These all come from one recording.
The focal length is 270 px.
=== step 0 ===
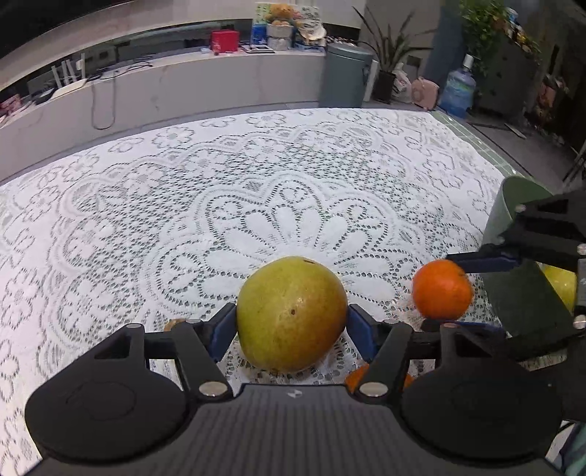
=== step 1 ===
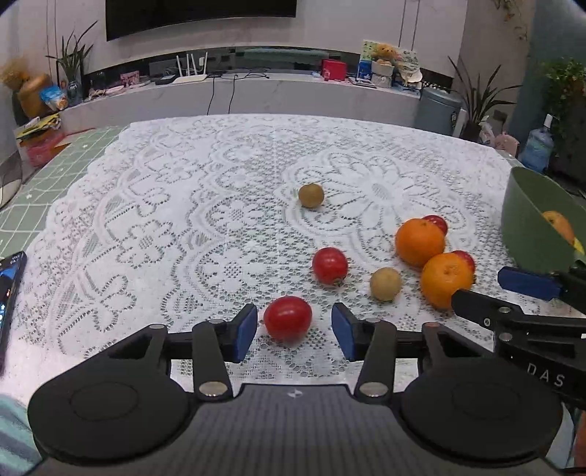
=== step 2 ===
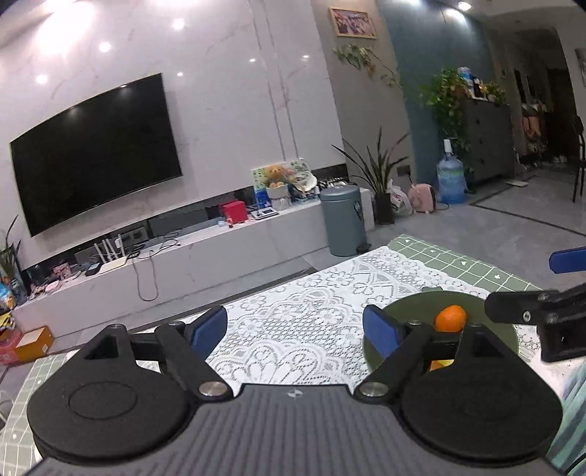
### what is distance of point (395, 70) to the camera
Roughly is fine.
2002 millimeters

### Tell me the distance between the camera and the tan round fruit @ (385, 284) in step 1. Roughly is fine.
200 millimeters

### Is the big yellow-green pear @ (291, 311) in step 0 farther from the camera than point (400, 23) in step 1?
nope

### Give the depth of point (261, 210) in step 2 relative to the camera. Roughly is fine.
1835 millimeters

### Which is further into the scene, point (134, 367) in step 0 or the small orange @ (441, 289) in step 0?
the small orange @ (441, 289) in step 0

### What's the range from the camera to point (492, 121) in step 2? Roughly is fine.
2262 millimeters

